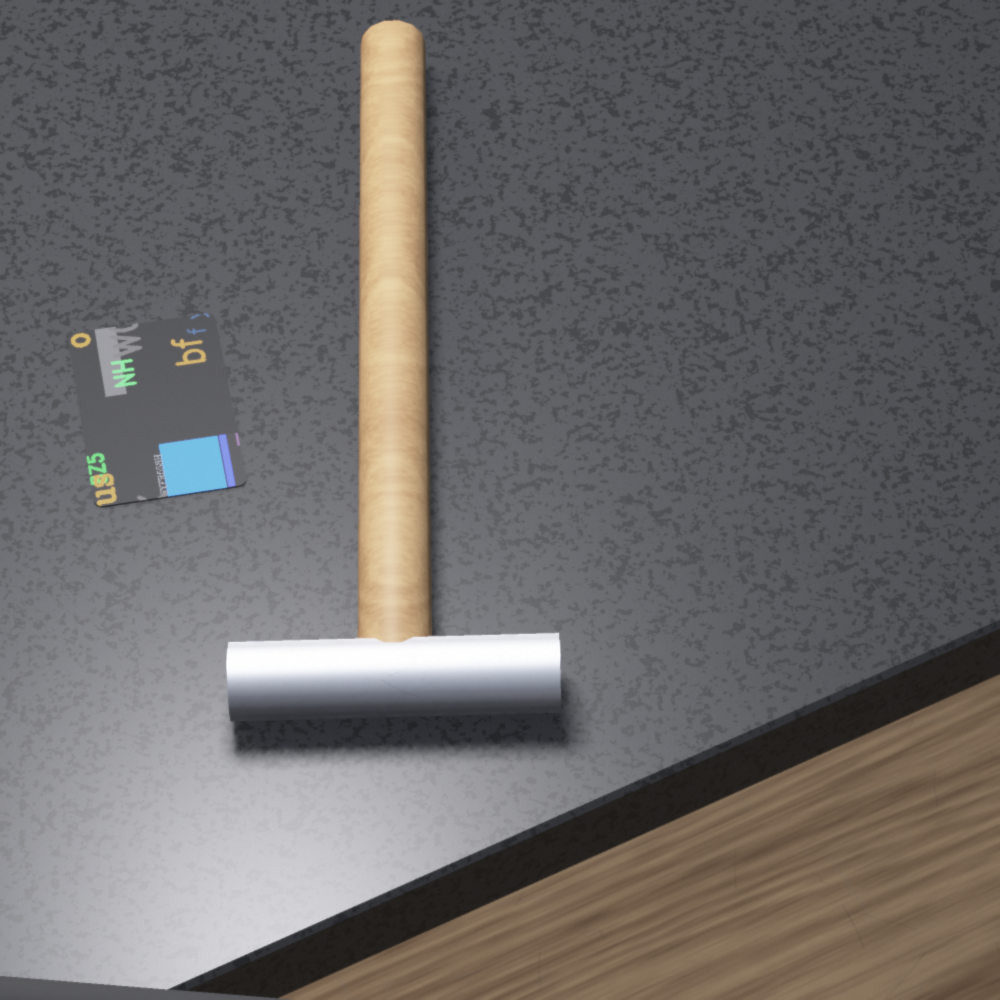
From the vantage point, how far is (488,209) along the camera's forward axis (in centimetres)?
155.6

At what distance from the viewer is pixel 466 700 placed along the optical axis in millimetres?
1380

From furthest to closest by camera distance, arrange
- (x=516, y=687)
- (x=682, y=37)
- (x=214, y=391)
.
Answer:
(x=682, y=37) → (x=214, y=391) → (x=516, y=687)

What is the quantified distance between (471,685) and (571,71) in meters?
0.323

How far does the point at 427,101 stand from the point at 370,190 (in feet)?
0.255

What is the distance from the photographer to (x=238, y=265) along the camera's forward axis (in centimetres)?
154.0

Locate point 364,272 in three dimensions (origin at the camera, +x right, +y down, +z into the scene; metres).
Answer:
(-0.049, -0.082, 1.508)

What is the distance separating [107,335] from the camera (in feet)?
4.973

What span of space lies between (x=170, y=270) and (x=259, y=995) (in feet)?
1.026

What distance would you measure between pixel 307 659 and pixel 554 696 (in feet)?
0.271

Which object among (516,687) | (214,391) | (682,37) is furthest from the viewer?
(682,37)

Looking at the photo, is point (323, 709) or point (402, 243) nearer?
point (323, 709)

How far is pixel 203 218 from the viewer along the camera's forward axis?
61.27 inches

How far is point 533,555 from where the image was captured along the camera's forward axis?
1.443m

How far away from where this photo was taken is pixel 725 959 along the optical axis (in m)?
2.443

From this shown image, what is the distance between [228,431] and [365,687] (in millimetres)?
146

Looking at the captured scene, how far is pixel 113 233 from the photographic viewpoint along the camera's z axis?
155.2 centimetres

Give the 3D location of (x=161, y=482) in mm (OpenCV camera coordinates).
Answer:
(-119, -6, 1468)

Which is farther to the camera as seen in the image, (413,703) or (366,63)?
(366,63)

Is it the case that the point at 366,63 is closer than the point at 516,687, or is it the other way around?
the point at 516,687

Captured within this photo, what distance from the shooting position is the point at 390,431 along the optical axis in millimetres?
1448

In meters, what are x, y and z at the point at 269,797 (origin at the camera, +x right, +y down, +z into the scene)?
(-0.076, 0.098, 1.375)
